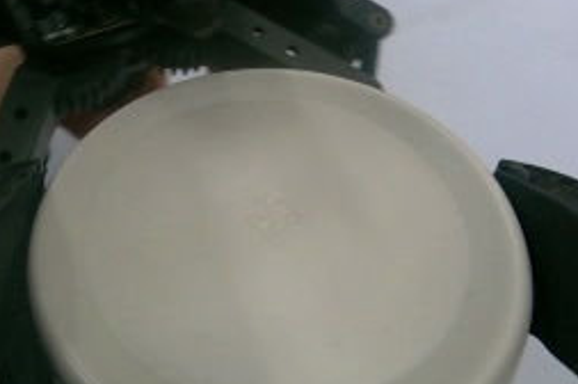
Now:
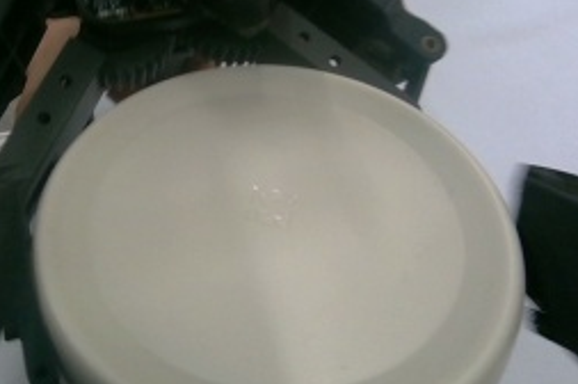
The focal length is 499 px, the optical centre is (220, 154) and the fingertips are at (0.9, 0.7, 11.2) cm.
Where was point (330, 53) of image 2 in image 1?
[286, 44]
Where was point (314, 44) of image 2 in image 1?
[269, 37]
